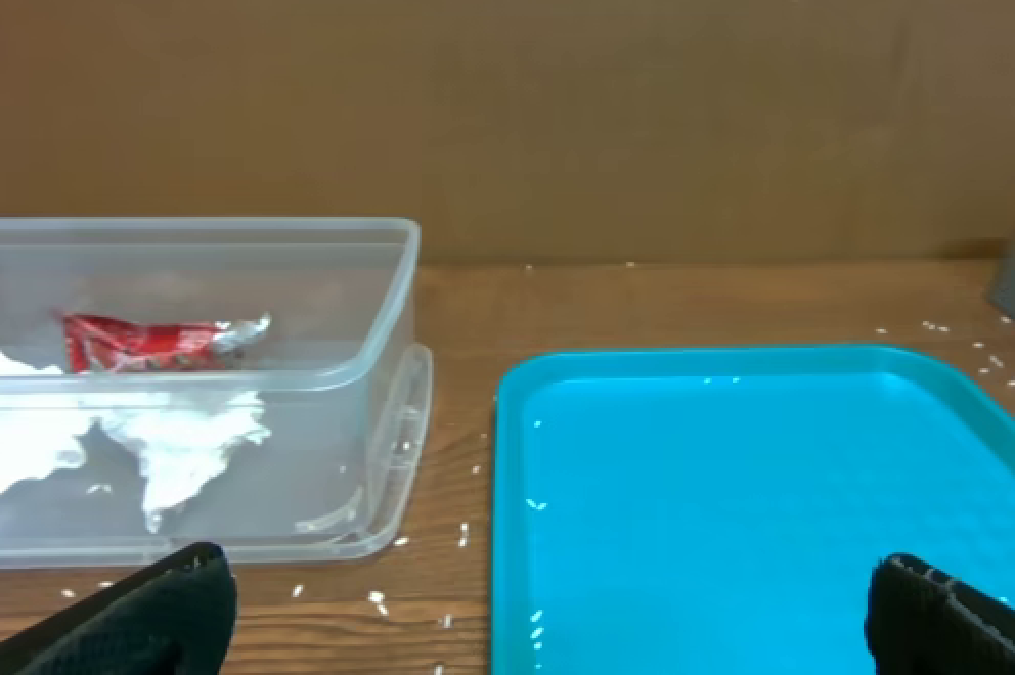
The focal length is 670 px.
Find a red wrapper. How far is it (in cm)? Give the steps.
Location: (113, 344)
Endpoints: (66, 343), (250, 343)
Size in pixels = 250 − 66 = 184 px
Actual size ≈ 11.3 cm
Depth = focal length × actual size / size in pixels = 670 × 11.3 / 184 = 41.1 cm
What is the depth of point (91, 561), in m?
0.302
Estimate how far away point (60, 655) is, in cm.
6.3
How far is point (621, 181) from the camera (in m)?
0.588
